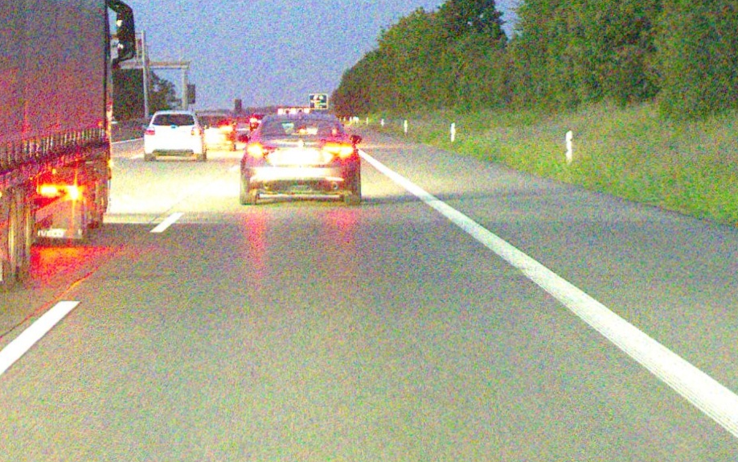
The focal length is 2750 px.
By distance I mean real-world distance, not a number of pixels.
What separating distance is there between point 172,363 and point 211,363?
25cm

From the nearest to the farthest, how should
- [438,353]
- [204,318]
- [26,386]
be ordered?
[26,386] < [438,353] < [204,318]

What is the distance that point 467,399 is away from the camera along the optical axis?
47.3 ft

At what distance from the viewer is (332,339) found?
18.1m

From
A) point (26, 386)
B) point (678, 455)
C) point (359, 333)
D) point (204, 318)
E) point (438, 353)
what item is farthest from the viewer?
point (204, 318)

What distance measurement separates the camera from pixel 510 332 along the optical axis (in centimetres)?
1838

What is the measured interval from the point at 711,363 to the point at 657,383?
3.98 feet

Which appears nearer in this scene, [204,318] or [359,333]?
[359,333]

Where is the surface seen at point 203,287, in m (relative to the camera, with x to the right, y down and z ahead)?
(-1.35, 0.46, 22.62)

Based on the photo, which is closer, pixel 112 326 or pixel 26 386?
pixel 26 386

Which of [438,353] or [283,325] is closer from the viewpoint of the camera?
[438,353]

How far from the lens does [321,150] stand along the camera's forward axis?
133 feet

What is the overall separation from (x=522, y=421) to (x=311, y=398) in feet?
5.23

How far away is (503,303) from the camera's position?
68.4ft

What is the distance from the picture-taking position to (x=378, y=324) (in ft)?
62.6

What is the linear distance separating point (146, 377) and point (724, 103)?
54.7m

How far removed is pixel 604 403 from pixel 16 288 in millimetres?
7478

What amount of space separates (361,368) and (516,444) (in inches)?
146

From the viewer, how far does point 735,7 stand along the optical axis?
68.0m

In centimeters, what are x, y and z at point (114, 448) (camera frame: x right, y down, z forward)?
(-112, 95, 1215)

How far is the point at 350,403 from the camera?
46.5ft

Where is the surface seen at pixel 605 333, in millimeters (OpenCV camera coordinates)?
(1569, 672, 18303)

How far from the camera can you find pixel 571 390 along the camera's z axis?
584 inches
